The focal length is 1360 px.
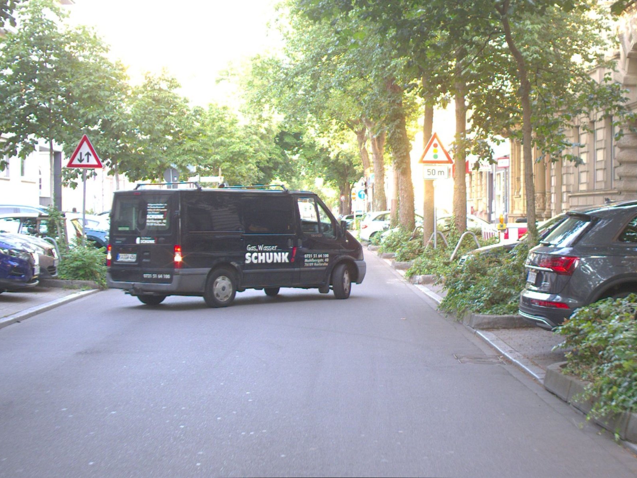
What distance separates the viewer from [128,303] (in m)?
23.9

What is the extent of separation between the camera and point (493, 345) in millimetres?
16575

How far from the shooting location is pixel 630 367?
32.0ft

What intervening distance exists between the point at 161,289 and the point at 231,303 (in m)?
1.18

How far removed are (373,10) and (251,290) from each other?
5307 millimetres

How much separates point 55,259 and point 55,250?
18 cm

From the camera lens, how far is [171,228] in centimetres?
2235

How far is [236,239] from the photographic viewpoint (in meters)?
22.4

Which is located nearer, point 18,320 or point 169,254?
point 18,320

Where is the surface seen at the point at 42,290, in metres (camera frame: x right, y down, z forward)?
(-5.41, 1.00, 26.80)

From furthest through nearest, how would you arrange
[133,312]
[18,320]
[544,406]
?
1. [133,312]
2. [18,320]
3. [544,406]

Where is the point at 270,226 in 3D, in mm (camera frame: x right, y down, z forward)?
(-796, -207, 22914)

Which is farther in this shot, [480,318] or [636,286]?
[480,318]

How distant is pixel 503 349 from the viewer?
52.9ft

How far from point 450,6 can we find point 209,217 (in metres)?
5.92

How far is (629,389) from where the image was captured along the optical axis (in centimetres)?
994

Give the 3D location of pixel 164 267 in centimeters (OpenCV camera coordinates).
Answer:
(-250, 46, 2222)

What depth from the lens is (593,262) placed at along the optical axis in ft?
44.2

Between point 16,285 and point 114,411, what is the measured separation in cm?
1262

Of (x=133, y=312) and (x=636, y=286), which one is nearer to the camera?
(x=636, y=286)

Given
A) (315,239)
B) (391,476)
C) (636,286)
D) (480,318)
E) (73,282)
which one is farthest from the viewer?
(73,282)

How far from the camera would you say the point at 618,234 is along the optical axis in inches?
534

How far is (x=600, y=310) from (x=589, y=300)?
6.51ft
